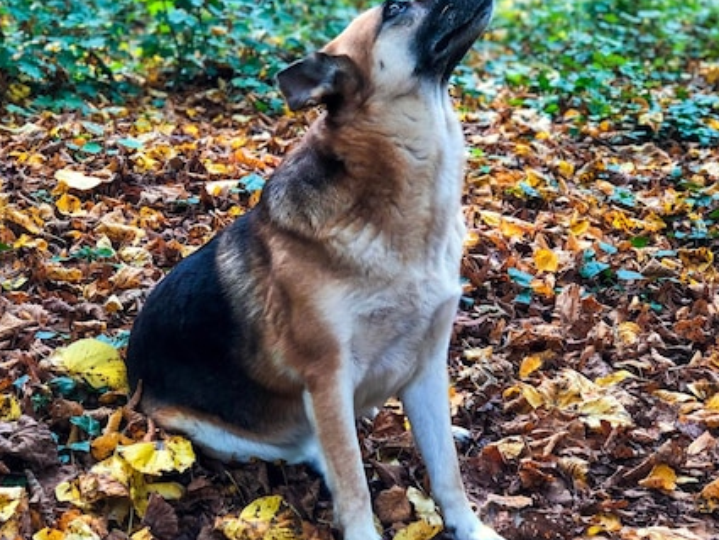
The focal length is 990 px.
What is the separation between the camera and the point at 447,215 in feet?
12.0

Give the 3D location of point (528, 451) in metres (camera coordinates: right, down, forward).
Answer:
(0.73, 0.78, 4.30)

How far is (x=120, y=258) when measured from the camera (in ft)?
17.6

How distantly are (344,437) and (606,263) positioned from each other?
105 inches

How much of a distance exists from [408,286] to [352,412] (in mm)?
497

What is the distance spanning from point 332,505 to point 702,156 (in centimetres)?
464

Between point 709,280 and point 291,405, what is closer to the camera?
point 291,405

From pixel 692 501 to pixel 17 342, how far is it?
3010 millimetres

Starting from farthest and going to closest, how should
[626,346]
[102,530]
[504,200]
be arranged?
1. [504,200]
2. [626,346]
3. [102,530]

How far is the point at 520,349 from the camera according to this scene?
5025 millimetres

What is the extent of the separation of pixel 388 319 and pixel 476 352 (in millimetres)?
1505

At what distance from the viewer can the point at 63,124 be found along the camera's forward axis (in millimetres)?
6870

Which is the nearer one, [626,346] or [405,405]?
[405,405]

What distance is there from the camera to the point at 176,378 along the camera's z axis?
4.05 metres

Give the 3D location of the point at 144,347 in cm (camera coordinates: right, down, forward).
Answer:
(-90, 33, 416)

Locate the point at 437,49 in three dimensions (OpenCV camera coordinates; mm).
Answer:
(293, -830, 3737)

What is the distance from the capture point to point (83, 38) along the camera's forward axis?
7.64m

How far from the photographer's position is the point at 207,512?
12.6 ft

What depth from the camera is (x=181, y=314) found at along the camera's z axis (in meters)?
4.05

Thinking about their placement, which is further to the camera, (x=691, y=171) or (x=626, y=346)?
(x=691, y=171)

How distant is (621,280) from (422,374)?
218cm

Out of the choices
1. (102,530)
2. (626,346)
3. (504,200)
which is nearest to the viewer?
(102,530)

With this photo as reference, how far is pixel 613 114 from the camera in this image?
796 cm
